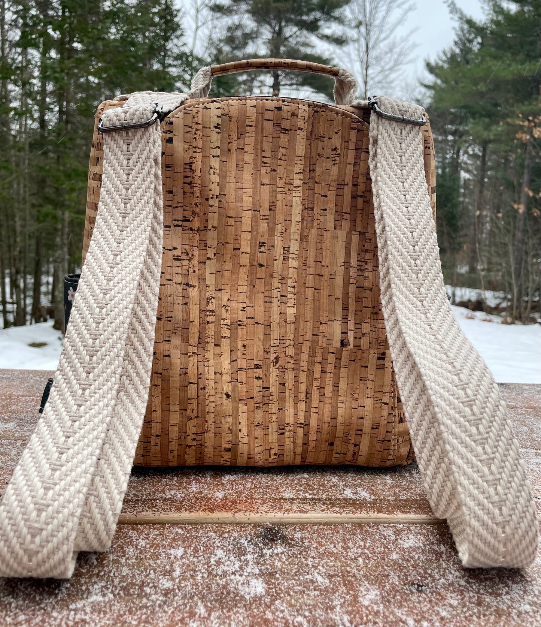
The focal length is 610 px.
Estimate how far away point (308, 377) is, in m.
0.463
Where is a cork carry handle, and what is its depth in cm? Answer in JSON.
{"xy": [235, 66], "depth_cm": 48.9}
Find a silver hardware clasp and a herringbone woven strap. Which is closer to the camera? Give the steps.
Silver hardware clasp: at (134, 123), depth ≈ 42.2 cm
Herringbone woven strap: at (444, 367), depth ≈ 38.0 cm
Depths: 38.0 < 42.2
Closer: herringbone woven strap
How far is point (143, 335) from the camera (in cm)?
39.8
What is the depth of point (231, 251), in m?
0.449
